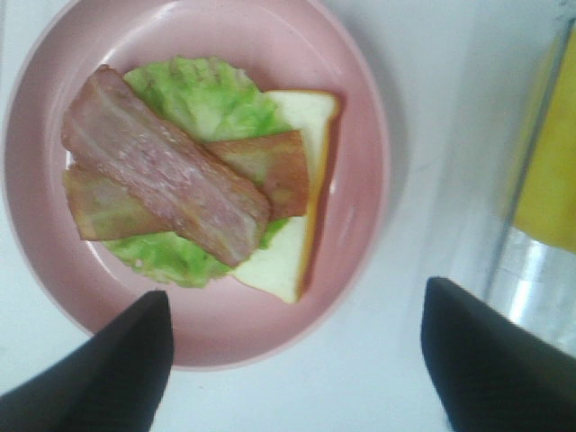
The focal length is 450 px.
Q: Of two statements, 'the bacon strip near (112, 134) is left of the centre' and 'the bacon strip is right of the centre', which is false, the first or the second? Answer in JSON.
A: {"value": "the second"}
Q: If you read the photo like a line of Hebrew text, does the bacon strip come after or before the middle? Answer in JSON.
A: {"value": "after"}
